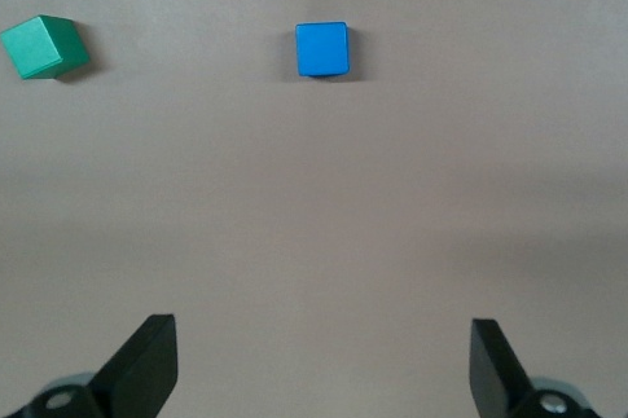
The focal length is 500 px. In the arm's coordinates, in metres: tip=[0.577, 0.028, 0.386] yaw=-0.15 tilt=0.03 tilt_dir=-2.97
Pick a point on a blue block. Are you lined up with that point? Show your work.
Blue block: at (320, 42)
Where the gripper would land: (360, 157)
Offset right in the picture ≈ -0.033 m
Offset up in the picture ≈ 0.119 m
Picture right, in the arm's axes = (cos(yaw), sin(yaw)) = (cos(-0.15), sin(-0.15)) = (0.989, -0.149)
Picture up, in the arm's axes = (-sin(yaw), cos(yaw)) = (0.149, 0.989)
Move = offset right × picture right + offset up × picture up = -0.033 × (0.989, -0.149) + 0.119 × (0.149, 0.989) = (-0.015, 0.123) m
New position = tip + move = (0.577, 0.028) + (-0.015, 0.123) = (0.562, 0.151) m
Distance to move = √((-0.015)² + 0.123²) = 0.124 m
Lined up (within 0.02 m)? 0.124 ≥ 0.02, so no
